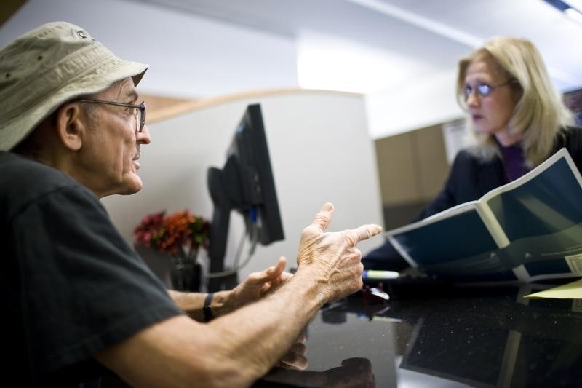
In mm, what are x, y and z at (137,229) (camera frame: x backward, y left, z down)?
(-1446, 537, 124)

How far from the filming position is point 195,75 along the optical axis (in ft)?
12.4

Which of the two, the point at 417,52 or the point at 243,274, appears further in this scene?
the point at 417,52

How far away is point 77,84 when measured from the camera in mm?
660

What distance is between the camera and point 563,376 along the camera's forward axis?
0.41m

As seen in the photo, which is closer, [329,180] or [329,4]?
[329,180]

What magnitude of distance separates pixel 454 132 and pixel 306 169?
5.52 ft

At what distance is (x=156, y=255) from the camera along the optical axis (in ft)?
4.84

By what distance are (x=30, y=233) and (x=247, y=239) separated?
1.15 metres

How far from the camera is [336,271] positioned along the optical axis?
0.69 meters

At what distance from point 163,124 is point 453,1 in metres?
2.52

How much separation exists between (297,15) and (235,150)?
7.70 feet

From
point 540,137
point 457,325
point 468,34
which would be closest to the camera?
point 457,325

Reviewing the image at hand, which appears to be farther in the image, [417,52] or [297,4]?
[417,52]

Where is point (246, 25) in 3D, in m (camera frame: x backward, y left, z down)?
(-3.49, 0.37, -1.41)

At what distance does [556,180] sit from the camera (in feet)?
2.52

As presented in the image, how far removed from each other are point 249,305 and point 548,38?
1.72 m

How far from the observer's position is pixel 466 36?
12.3 feet

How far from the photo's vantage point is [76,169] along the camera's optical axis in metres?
0.68

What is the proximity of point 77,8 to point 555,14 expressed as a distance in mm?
2633

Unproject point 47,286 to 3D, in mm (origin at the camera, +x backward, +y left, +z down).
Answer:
(-456, 267, 102)

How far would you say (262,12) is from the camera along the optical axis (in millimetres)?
3250

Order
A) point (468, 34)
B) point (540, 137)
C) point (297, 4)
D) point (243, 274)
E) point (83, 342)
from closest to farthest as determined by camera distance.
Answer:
1. point (83, 342)
2. point (540, 137)
3. point (243, 274)
4. point (297, 4)
5. point (468, 34)
